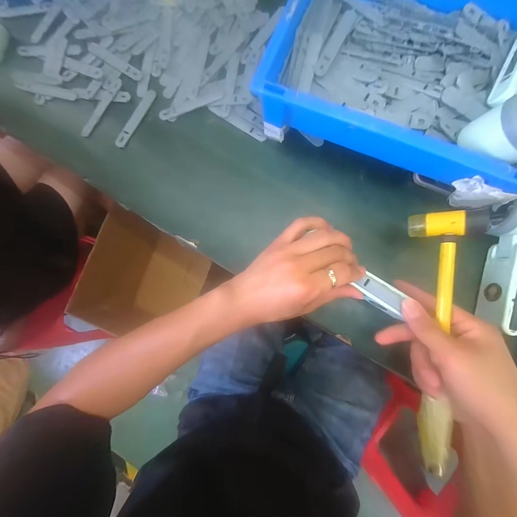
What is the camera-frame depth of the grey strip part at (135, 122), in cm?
33.5
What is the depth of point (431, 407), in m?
0.22
